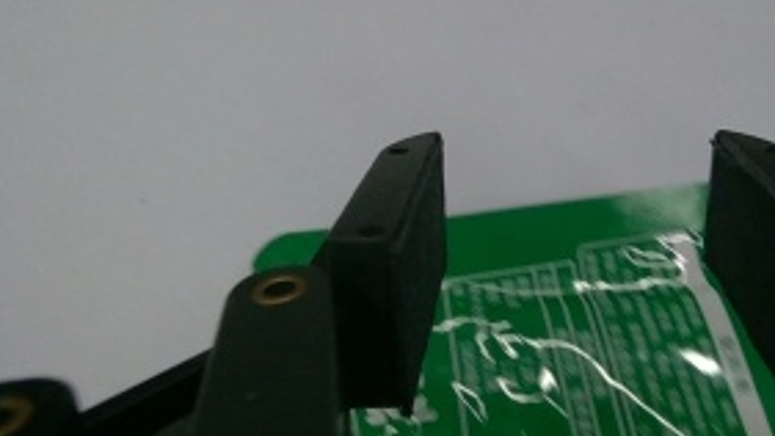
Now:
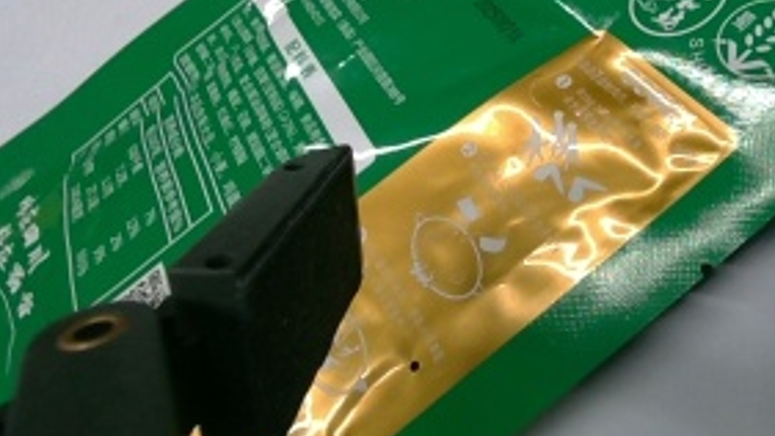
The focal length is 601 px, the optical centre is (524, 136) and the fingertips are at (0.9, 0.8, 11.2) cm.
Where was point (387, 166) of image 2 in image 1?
out of view
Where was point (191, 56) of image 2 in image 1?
[600, 261]
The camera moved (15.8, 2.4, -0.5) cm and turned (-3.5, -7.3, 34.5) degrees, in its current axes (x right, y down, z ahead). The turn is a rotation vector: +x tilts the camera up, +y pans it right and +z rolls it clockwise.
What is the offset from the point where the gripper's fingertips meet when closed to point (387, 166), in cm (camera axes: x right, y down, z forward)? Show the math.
Match in image 1: out of view, so can't triangulate
Depth ≈ 13.1 cm
Right of the camera = (x - centre x) × depth / focal length = (387 - 524) × 13.1 / 601 = -3.0 cm
Down from the camera = (y - centre y) × depth / focal length = (166 - 136) × 13.1 / 601 = 0.7 cm
Offset = (right, down, depth) - fingertips = (-3.0, 0.7, 13.1) - (0.9, 0.8, 11.2) = (-3.9, -0.1, 1.9) cm
Between the fingers? no
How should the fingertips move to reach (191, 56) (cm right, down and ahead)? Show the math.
Match in image 1: (600, 261)
Lens distortion: small
Without the rotation = (600, 261) rotated by (3.5, 7.3, -34.5) degrees = (723, 140)
Shift in x = 723 - 191 = 532 px
Pixels from centre = 723 - 524 = 199 px
Depth = (focal length × move right - pixels from centre × move ahead) / shift = (601 × 15.8 - 199 × (-0.5)) / 532 = (9495.8 - (-99.5)) / 532 = 9595.3 / 532 = 18.0 cm
Right of the camera = (x - centre x) × depth / focal length = (191 - 524) × 18.0 / 601 = -10.0 cm
Down from the camera = (y - centre y) × depth / focal length = (56 - 136) × 18.0 / 601 = -2.4 cm
Offset = (right, down, depth) - fingertips = (-10.0, -2.4, 18.0) - (0.9, 0.8, 11.2) = (-10.9, -3.2, 6.8) cm
Between the fingers? no
